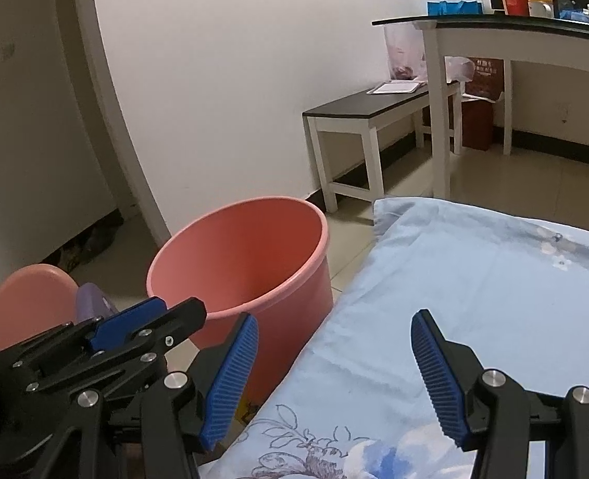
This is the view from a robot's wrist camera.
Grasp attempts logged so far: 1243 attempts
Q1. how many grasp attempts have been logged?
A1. 1243 attempts have been logged so far.

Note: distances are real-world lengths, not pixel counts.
Q2. From the point at x=90, y=142, how far is the point at x=315, y=321? No need to be exact.
A2. Around 195 cm.

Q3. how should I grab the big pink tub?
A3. Pinch the rim with one finger inside and one outside, and lift slowly so it doesn't tip.

Q4. camera to the point at x=315, y=321 distance pls
No need to be exact.
A4. Around 34 cm.

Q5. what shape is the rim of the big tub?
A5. Round

Q6. From where this photo was taken, how far away is the cloth at x=548, y=326? No need to be exact.
A6. Around 20 cm.

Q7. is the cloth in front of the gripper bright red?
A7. No, the cloth is light blue.

Q8. Please estimate how far the cloth at x=548, y=326 lies from the point at x=470, y=233. No need to be exact.
A8. Around 14 cm.

